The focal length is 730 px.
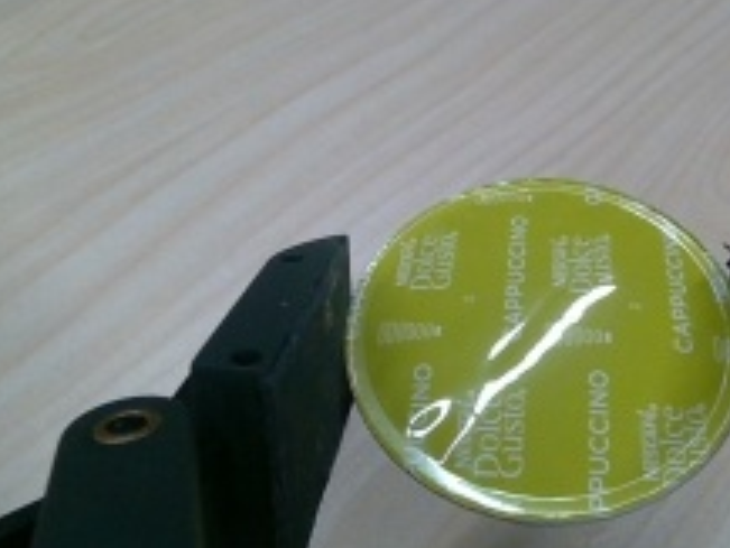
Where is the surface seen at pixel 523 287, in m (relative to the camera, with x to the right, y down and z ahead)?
(0.019, 0.002, 0.085)

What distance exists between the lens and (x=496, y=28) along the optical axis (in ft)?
0.78

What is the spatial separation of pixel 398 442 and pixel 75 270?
128 millimetres

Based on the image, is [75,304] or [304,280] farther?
[75,304]

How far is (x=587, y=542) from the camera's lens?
0.465ft

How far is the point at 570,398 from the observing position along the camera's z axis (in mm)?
76

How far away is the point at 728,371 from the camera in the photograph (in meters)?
0.07

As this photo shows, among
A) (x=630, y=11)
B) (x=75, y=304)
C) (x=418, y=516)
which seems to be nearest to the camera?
(x=418, y=516)

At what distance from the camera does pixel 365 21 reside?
0.24m

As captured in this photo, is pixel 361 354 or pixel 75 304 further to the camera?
pixel 75 304

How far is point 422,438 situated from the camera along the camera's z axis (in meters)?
0.08

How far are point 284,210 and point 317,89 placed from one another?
4.7cm

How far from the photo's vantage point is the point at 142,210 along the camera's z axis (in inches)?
7.64

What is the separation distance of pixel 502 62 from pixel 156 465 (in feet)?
0.63

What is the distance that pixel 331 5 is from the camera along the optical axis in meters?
0.24

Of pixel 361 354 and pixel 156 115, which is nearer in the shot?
pixel 361 354

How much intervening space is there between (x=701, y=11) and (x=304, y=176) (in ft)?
0.52

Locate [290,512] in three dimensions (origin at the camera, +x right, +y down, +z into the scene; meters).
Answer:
(-0.007, 0.023, 0.074)

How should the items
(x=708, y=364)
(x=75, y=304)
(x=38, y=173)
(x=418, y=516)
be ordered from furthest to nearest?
(x=38, y=173)
(x=75, y=304)
(x=418, y=516)
(x=708, y=364)

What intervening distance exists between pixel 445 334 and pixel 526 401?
12mm

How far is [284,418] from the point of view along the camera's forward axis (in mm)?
72

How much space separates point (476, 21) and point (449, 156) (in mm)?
63

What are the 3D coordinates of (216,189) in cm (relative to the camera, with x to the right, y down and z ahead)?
(-3.8, -2.2, 19.8)
